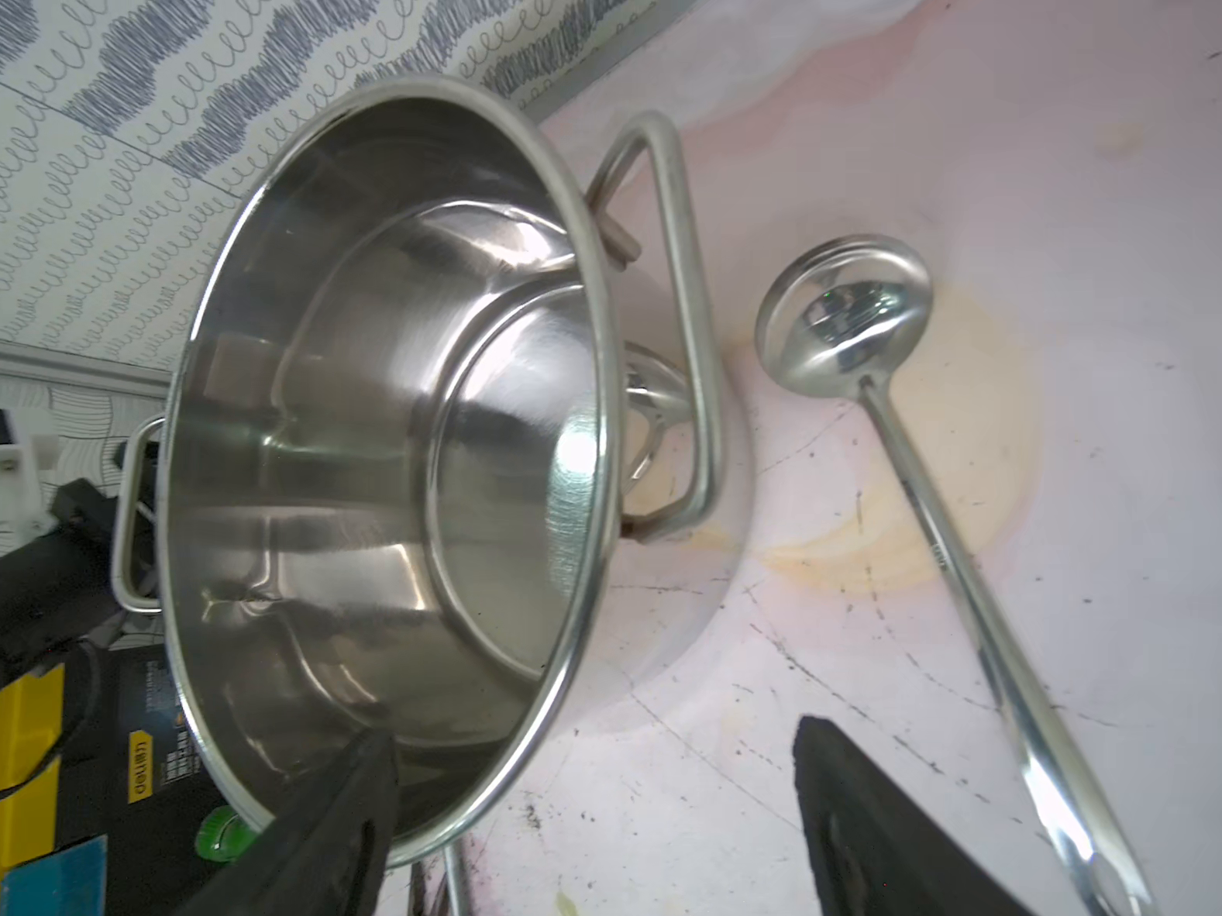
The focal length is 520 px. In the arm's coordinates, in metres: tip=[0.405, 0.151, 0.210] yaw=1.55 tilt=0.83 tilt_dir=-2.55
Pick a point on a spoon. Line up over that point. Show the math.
Spoon: pixel (842, 317)
Going straight down, the gripper lands at: (801, 630)
Error right in the image ≈ 0.033 m
Error up in the image ≈ 0.127 m
Image right, in the arm's axes = (cos(yaw), sin(yaw)) = (cos(1.55), sin(1.55)) = (0.021, 1.000)
Image up, in the arm's axes = (-sin(yaw), cos(yaw)) = (-1.000, 0.021)
Move = error right × image right + error up × image up = 0.033 × (0.021, 1.000) + 0.127 × (-1.000, 0.021) = (-0.126, 0.036) m
Goal = tip + move = (0.405, 0.151) + (-0.126, 0.036) = (0.279, 0.187) m
Distance to move = √((-0.126)² + 0.036²) = 0.131 m
Lined up already (within 0.02 m)? 0.131 ≥ 0.02, so no
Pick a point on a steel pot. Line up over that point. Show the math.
Steel pot: pixel (419, 420)
Going straight down, the gripper lands at: (801, 630)
Error right in the image ≈ -0.254 m
Error up in the image ≈ 0.124 m
Image right, in the arm's axes = (cos(yaw), sin(yaw)) = (cos(1.55), sin(1.55)) = (0.021, 1.000)
Image up, in the arm's axes = (-sin(yaw), cos(yaw)) = (-1.000, 0.021)
Move = error right × image right + error up × image up = -0.254 × (0.021, 1.000) + 0.124 × (-1.000, 0.021) = (-0.129, -0.251) m
Goal = tip + move = (0.405, 0.151) + (-0.129, -0.251) = (0.276, -0.100) m
Distance to move = √((-0.129)² + (-0.251)²) = 0.282 m
Lined up already (within 0.02 m)? 0.282 ≥ 0.02, so no
